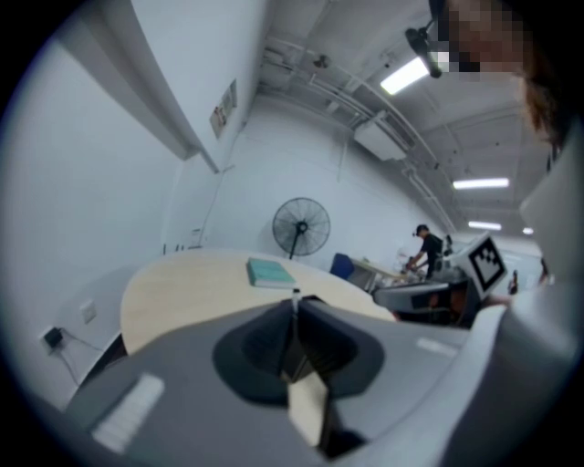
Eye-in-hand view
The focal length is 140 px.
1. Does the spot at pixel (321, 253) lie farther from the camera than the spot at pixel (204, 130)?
yes
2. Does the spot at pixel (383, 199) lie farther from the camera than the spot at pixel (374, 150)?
yes
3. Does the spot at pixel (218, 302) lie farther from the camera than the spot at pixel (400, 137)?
no
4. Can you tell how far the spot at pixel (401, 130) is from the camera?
1.51m
